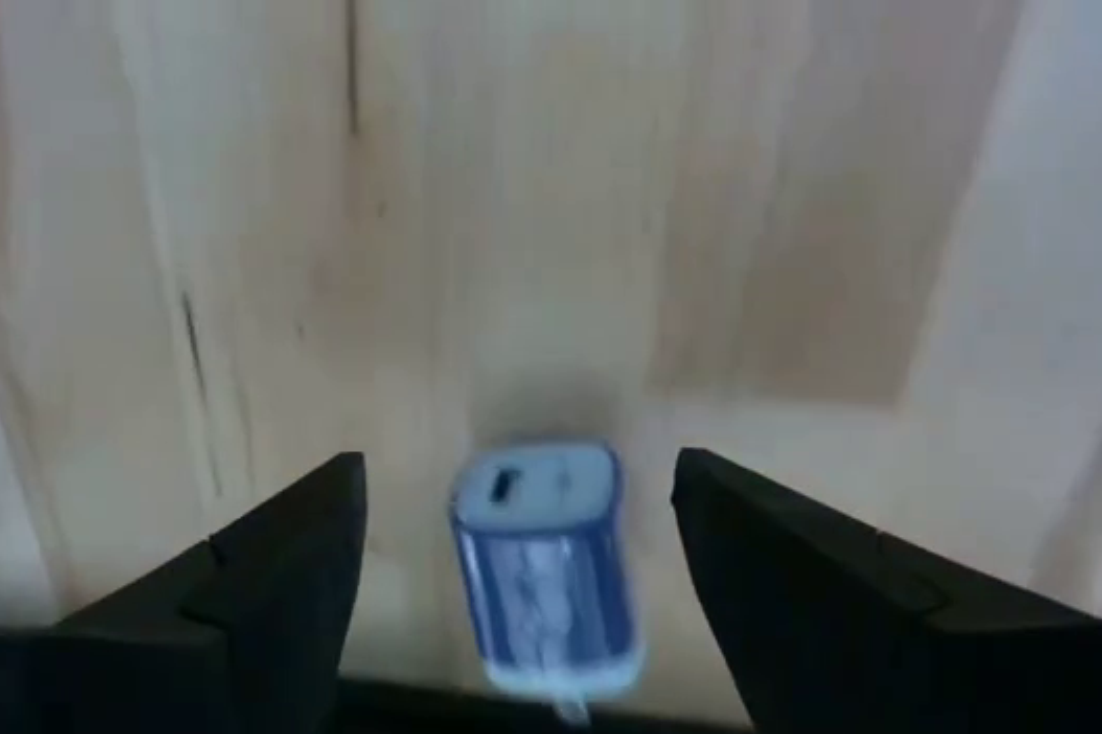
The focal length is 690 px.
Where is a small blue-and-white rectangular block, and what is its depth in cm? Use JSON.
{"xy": [542, 563], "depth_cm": 12.9}
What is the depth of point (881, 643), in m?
0.063
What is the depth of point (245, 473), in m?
0.170
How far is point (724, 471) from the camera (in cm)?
9.6
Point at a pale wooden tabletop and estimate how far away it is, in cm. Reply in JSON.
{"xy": [810, 189], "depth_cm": 12.0}
